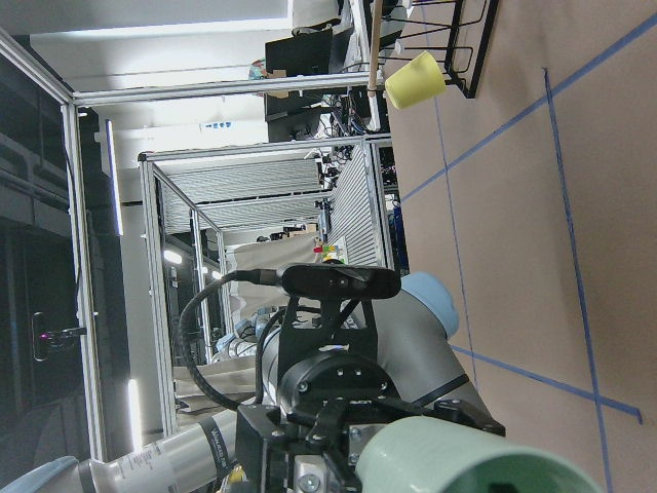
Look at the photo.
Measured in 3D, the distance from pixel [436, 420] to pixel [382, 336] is 22.2cm.
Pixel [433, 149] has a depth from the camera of 109.3cm.
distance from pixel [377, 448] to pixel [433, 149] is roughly 97.8cm
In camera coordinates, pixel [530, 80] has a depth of 67.5cm.
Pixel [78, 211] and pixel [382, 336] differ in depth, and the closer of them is pixel [382, 336].
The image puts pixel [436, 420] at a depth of 19.4cm.
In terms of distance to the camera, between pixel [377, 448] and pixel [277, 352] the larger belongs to pixel [277, 352].
